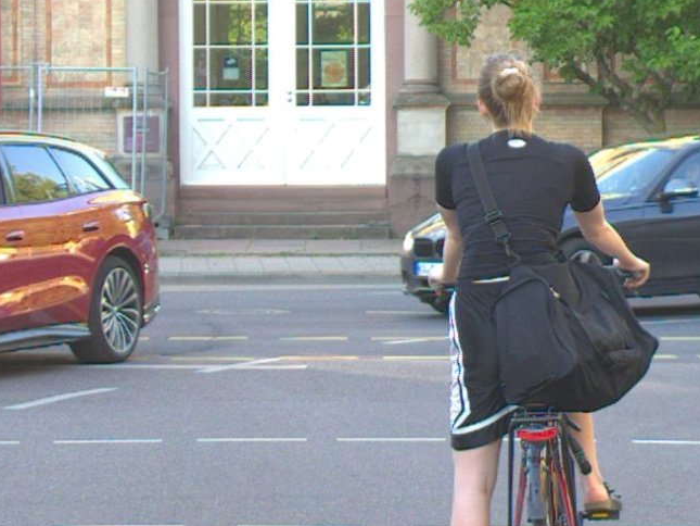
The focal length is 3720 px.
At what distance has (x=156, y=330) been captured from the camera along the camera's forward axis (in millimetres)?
24482

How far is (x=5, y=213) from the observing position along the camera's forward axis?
74.0ft

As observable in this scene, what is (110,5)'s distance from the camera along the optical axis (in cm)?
4767

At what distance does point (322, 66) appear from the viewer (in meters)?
48.0

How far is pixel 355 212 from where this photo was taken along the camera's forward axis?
47125 mm

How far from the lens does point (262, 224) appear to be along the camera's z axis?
46.9m

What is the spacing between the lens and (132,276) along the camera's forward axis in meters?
24.1
